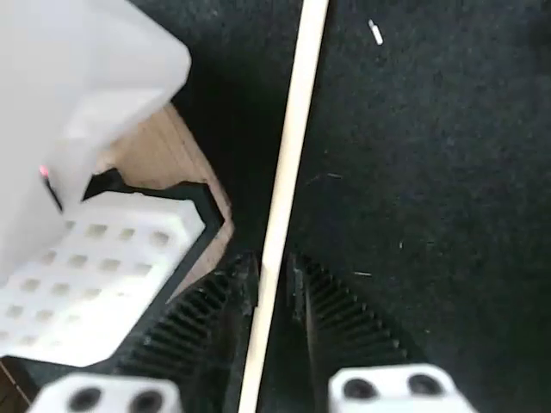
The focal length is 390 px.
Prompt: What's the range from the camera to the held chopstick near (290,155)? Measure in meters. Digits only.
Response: 0.103

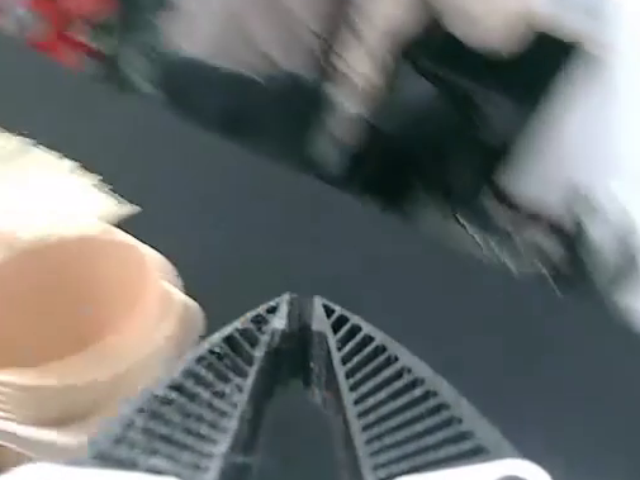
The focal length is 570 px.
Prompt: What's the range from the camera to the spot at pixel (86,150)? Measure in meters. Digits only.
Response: 0.497

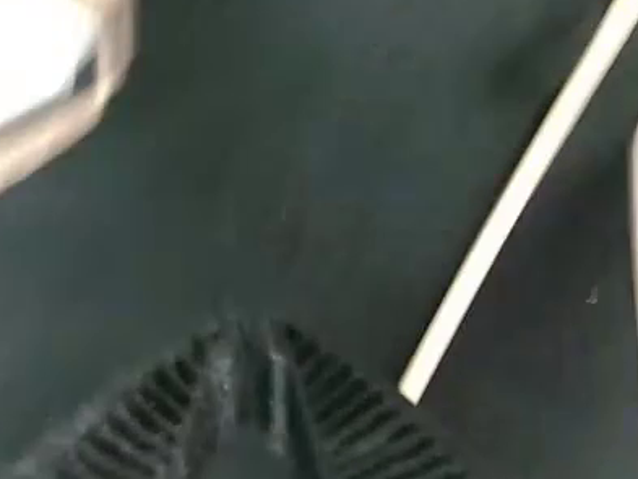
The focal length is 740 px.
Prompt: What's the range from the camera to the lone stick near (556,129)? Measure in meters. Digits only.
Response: 0.190

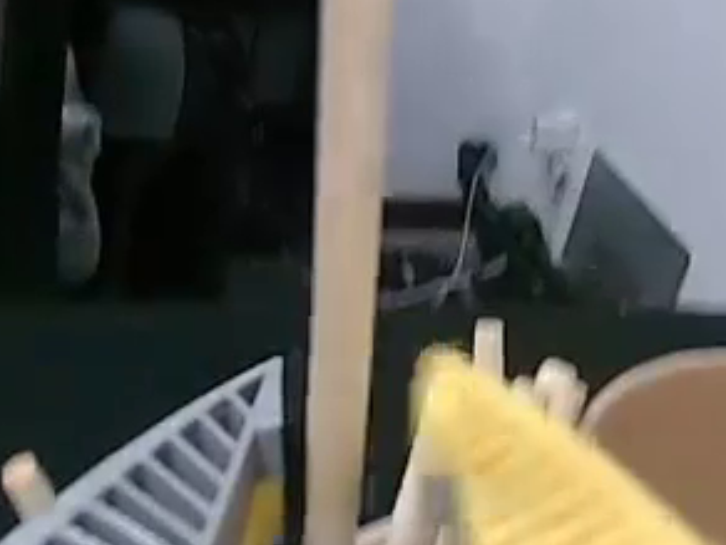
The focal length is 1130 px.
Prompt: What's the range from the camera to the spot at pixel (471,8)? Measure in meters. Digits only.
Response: 1.543

